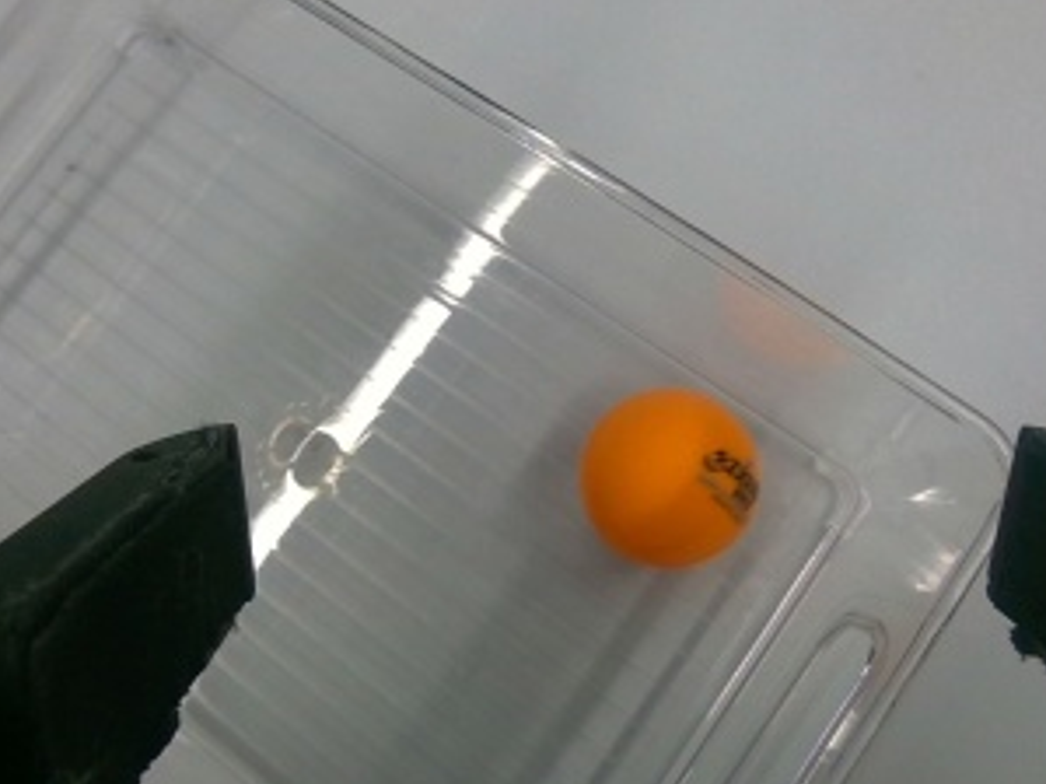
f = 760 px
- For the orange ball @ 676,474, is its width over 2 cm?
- yep
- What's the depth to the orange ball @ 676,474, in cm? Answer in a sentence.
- The orange ball @ 676,474 has a depth from the camera of 16.3 cm.
